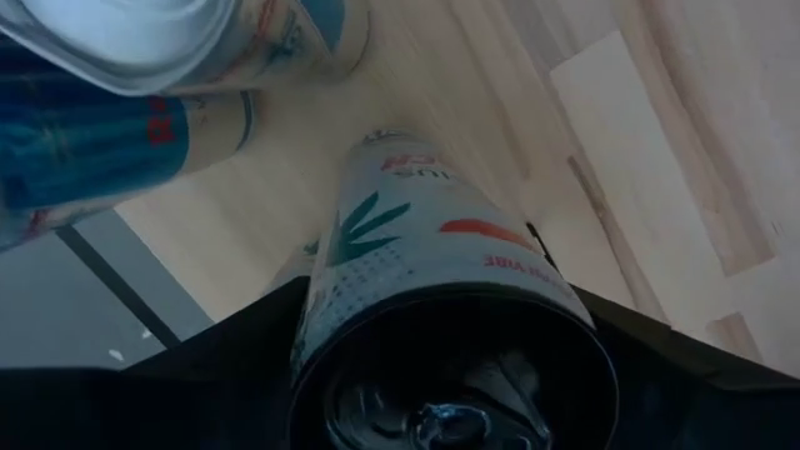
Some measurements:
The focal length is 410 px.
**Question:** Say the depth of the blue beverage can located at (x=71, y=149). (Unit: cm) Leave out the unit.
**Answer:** 10.1

